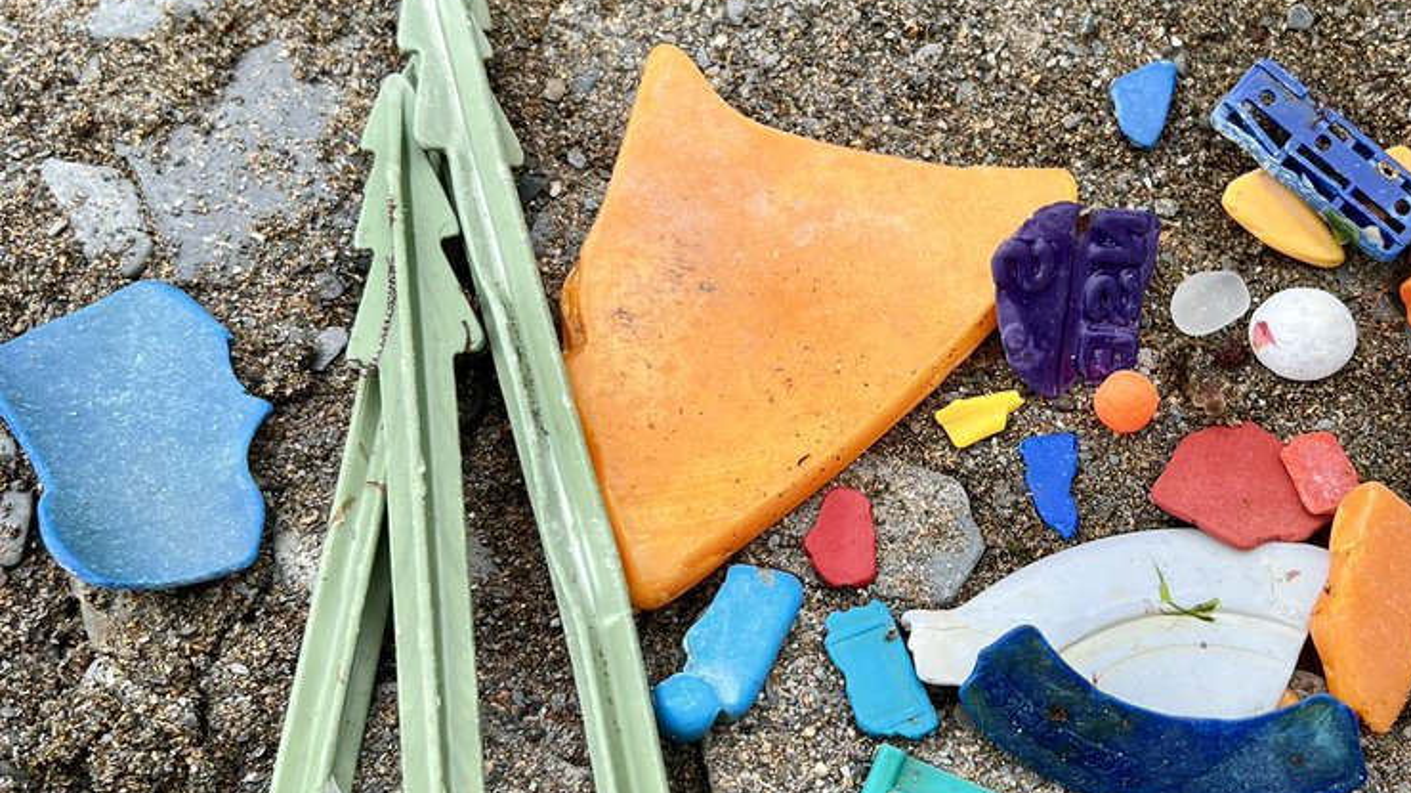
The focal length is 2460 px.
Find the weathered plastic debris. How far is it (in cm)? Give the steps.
Pixel: (764, 310)
Edges: (608, 503), (892, 159)
Size in pixels = √((892 - 608)² + (503 - 159)²) = 446 px
Physical size ≈ 5.9 cm
Distance from the camera = focal length × physical size / size in pixels = 2460 × 5.9 / 446 = 32.5 cm
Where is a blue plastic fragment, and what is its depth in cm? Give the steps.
Pixel: (1158, 744)
Edges: (961, 698), (1364, 780)
Size in pixels = √((1364 - 961)² + (780 - 698)²) = 411 px
Physical size ≈ 5.1 cm
Distance from the camera = focal length × physical size / size in pixels = 2460 × 5.1 / 411 = 30.5 cm
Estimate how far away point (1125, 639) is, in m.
0.31
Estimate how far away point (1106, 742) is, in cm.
30.4
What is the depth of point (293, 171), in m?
0.34
